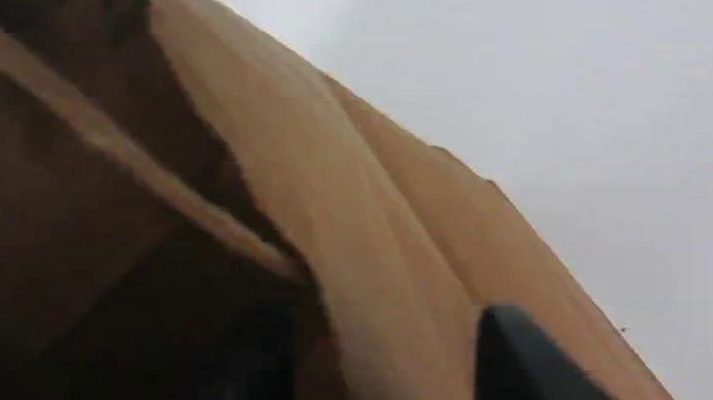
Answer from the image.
* **the surface at (630, 293) depth estimate:** 35.8 cm
* **the surface at (673, 313) depth estimate:** 34.8 cm
* **the surface at (585, 132) depth estimate:** 38.3 cm
* **the surface at (667, 161) depth estimate:** 36.2 cm
